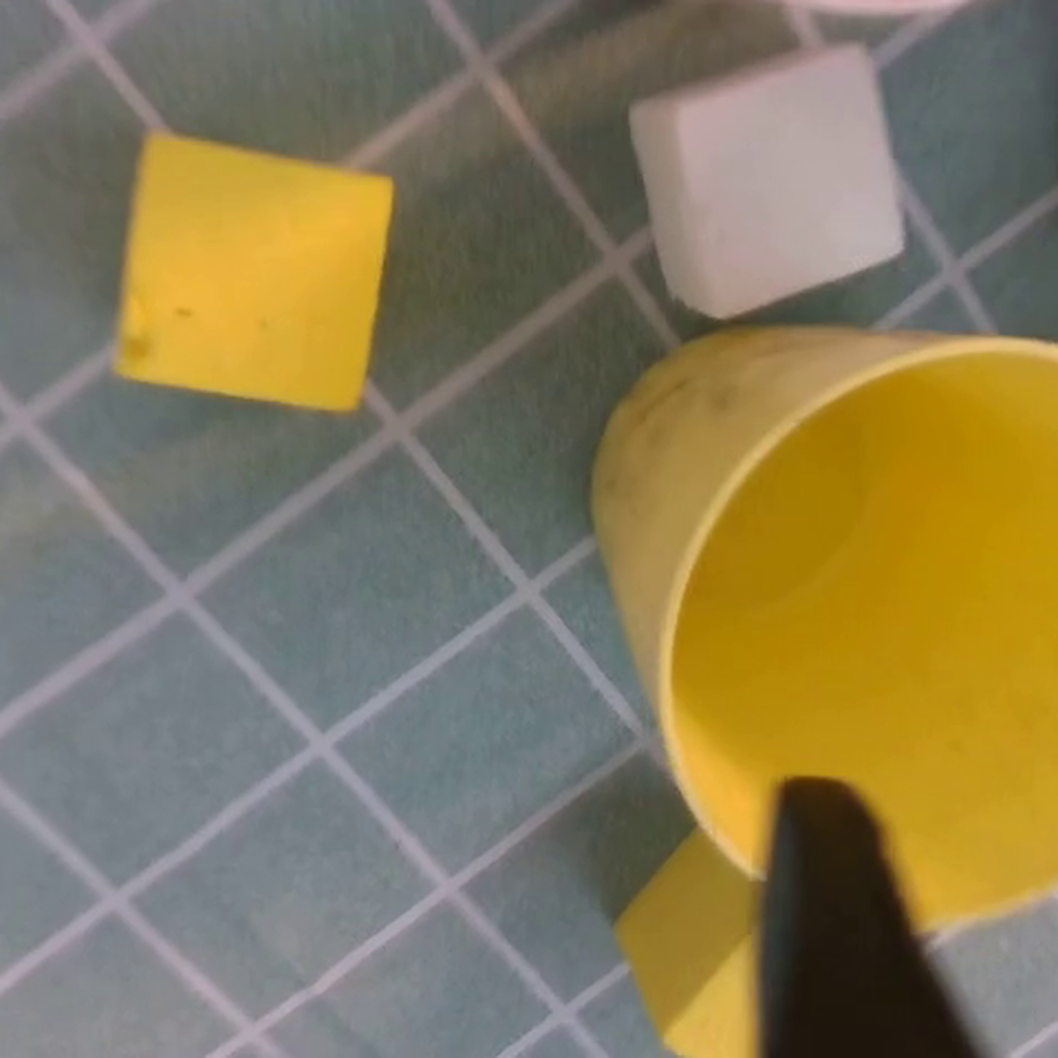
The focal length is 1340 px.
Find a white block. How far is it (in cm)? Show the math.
Location: (770, 177)
Endpoints: (651, 220), (890, 143)
Apparent span = √((890 − 651)² + (220 − 143)²) = 251 px
Actual span ≈ 4.1 cm
Depth = focal length × actual span ÷ apparent span = 1340 × 4.1 ÷ 251 = 21.9 cm
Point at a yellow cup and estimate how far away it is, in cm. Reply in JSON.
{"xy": [924, 618], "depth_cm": 22.2}
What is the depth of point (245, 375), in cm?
19.9
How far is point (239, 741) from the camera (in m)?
0.26
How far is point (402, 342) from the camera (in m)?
0.24
